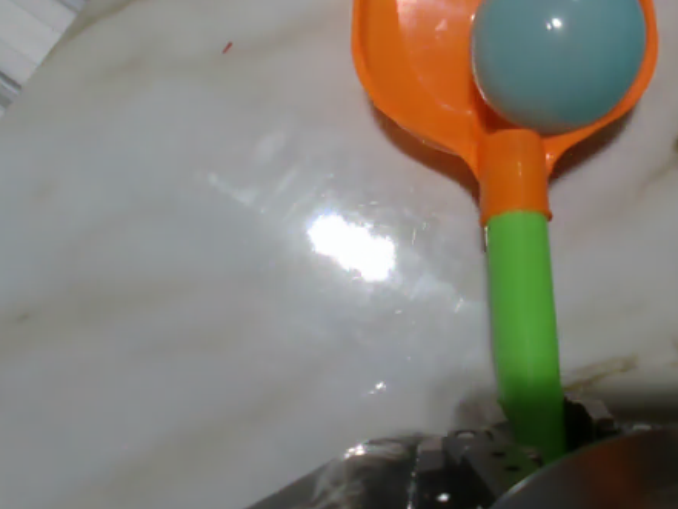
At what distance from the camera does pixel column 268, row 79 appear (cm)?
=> roughly 27 centimeters
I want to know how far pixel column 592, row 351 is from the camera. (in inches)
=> roughly 10 inches
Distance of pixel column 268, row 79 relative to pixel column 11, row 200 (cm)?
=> roughly 10 centimeters
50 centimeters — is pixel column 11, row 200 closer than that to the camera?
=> yes
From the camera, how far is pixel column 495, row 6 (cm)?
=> roughly 20 centimeters
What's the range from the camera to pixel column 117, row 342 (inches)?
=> roughly 10 inches
